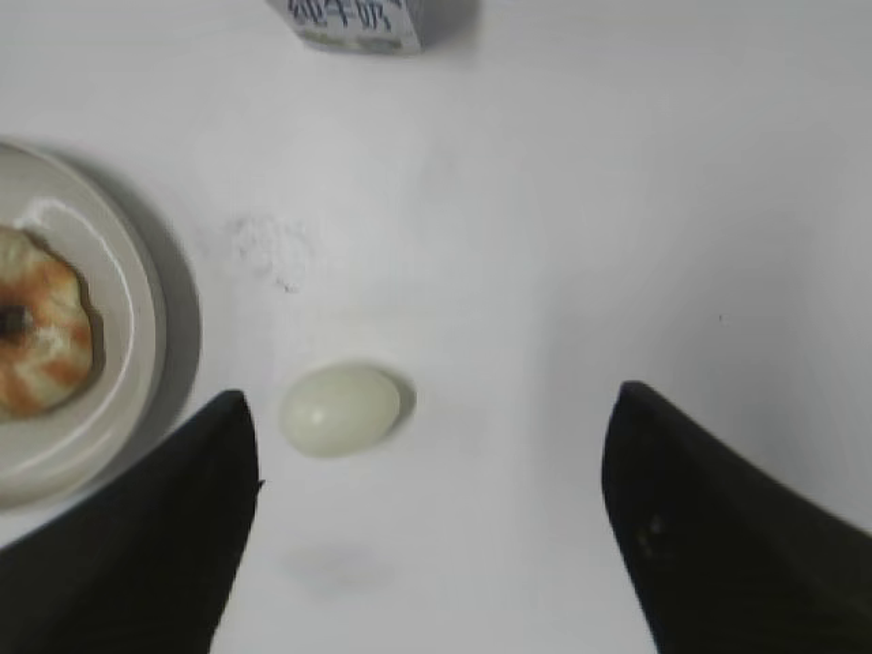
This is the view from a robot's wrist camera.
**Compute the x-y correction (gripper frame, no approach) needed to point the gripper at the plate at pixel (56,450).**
It's 201 mm left and 152 mm down.

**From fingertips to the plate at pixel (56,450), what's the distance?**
325 mm in a straight line.

